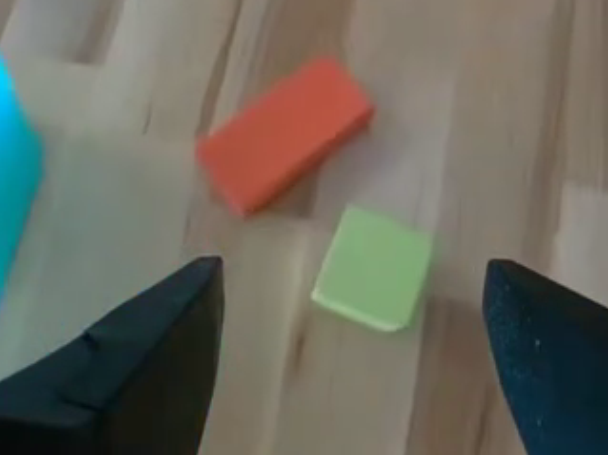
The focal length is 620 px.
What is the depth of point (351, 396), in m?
0.206
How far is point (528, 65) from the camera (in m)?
0.241
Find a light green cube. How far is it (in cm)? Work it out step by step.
Position in the image: (374, 265)
Edge pixels: (355, 321), (394, 222)
Span in pixels = √((394 - 355)² + (321 - 222)²) = 106 px
Real span ≈ 3.3 cm
Depth = focal length · real span / span in pixels = 620 · 3.3 / 106 = 19.3 cm
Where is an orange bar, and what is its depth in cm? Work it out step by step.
Position in the image: (302, 118)
Edge pixels: (214, 187), (356, 81)
Span in pixels = √((356 - 214)² + (187 - 81)²) = 177 px
Real span ≈ 6.3 cm
Depth = focal length · real span / span in pixels = 620 · 6.3 / 177 = 22.1 cm
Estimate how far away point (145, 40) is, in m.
0.244
